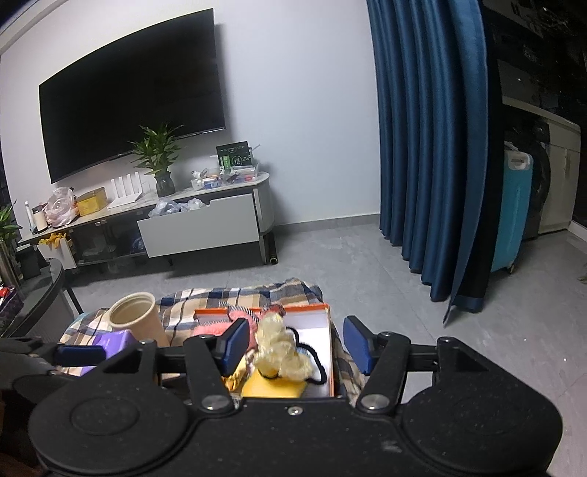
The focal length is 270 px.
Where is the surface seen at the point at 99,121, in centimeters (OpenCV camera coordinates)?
(-125.0, -86.9, 122.7)

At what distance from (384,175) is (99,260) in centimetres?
177.9

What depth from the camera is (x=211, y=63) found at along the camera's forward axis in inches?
47.51

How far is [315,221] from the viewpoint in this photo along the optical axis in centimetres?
180.0

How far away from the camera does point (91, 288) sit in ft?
4.620

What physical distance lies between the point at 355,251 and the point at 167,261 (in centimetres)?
117.4

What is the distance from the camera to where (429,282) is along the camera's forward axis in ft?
3.632

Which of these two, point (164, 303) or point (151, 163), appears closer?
point (164, 303)

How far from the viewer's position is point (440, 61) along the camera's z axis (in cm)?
66.9

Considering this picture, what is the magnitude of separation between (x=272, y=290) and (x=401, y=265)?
3.265ft

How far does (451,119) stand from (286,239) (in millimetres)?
1227

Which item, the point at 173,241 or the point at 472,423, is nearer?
the point at 472,423

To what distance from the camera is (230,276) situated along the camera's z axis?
55.21 inches

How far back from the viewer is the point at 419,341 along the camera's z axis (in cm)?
86.8

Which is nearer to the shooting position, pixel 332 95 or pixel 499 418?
pixel 499 418

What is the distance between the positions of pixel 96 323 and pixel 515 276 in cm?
170.0

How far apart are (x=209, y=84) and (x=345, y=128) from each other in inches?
33.60

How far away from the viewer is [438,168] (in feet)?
2.944

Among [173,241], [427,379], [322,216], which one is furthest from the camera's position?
[322,216]

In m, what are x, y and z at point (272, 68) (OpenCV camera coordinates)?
(-0.143, -1.112, 1.316)

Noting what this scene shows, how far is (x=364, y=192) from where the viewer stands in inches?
68.03

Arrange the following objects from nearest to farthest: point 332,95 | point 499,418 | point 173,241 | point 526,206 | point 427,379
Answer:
point 499,418, point 427,379, point 526,206, point 173,241, point 332,95

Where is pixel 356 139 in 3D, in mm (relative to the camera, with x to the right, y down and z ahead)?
(370, -736, 1549)
